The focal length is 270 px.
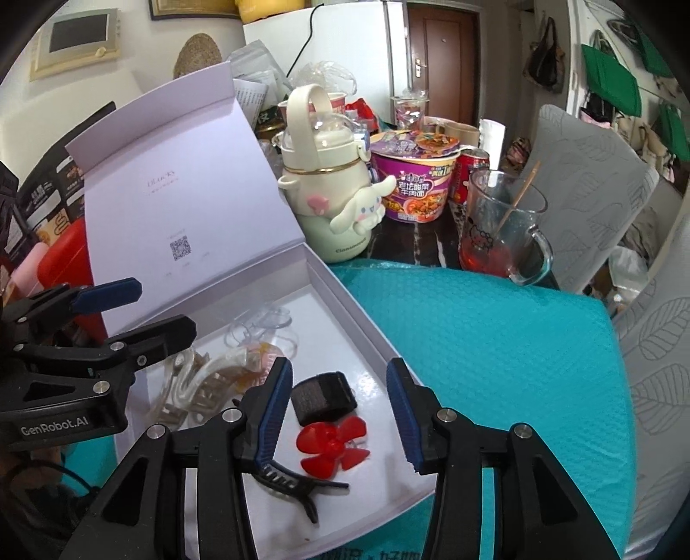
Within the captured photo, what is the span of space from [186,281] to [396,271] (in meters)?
0.205

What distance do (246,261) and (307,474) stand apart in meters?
0.182

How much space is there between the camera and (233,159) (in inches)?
9.16

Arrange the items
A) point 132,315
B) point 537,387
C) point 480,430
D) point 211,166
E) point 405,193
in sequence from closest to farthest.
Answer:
point 480,430 → point 537,387 → point 132,315 → point 211,166 → point 405,193

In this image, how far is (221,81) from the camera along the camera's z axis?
21.4 centimetres

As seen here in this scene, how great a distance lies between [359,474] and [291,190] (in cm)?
24.9

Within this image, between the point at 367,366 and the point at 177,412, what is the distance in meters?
0.166

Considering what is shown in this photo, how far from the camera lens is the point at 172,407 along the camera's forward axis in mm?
170

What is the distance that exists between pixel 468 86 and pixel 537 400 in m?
3.872

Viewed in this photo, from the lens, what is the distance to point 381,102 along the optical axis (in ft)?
2.175

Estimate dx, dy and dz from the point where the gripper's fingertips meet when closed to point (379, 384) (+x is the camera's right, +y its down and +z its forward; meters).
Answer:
(0.031, 0.036, 0.071)

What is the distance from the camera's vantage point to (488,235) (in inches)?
8.80

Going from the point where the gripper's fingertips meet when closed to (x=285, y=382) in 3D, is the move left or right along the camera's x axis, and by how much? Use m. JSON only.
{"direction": "left", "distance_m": 0.022}

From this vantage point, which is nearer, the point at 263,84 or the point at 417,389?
the point at 417,389

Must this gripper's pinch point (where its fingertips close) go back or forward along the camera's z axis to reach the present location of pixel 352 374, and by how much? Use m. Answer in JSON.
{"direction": "forward", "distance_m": 0.080}

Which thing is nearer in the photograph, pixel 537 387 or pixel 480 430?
pixel 480 430

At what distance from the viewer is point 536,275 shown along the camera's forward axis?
208 millimetres

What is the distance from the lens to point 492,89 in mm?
2003

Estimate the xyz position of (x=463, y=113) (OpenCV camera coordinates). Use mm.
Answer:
(1672, -2440, 2681)

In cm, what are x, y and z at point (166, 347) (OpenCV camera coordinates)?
(-8.2, 2.5, 10.5)

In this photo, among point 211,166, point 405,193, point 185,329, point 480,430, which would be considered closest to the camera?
point 480,430

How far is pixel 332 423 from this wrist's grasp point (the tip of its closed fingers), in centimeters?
6.6

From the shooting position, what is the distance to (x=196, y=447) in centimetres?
6.3

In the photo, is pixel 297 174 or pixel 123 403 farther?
pixel 297 174

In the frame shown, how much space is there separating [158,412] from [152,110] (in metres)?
0.317

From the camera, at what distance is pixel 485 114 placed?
7.781 feet

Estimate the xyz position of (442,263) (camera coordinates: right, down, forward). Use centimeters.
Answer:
(12.3, -3.6, 29.9)
